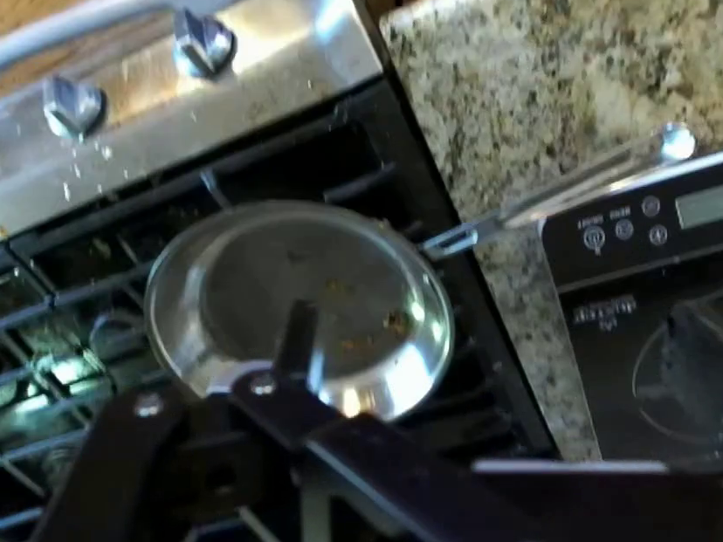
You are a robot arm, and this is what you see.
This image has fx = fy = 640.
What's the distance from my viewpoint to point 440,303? Approximately 554mm.
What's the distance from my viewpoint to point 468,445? Approximately 735mm.
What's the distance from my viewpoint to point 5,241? Approximately 605mm.
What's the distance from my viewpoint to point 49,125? Approximately 560mm.
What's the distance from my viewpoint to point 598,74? Approximately 502mm.
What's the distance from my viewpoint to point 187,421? Approximately 112mm.
